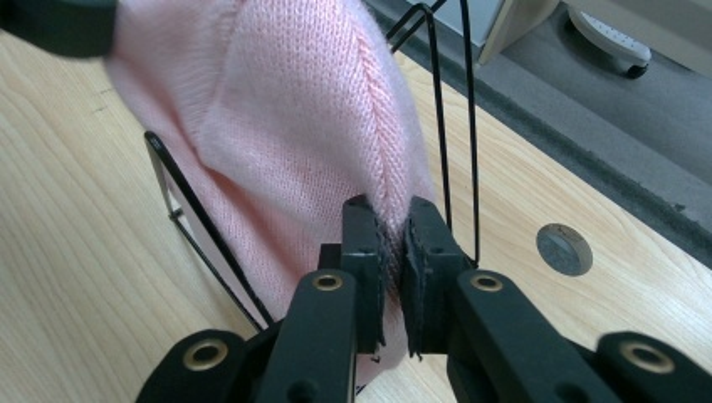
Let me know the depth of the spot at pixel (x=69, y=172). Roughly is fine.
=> Estimated at 12 inches.
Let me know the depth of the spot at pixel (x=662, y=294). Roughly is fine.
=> Estimated at 12 inches.
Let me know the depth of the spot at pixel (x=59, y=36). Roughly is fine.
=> Estimated at 3 inches.
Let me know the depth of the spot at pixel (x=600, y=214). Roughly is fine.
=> Estimated at 13 inches.
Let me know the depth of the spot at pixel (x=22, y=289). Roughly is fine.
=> Estimated at 10 inches.
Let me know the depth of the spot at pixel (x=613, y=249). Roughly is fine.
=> Estimated at 13 inches.
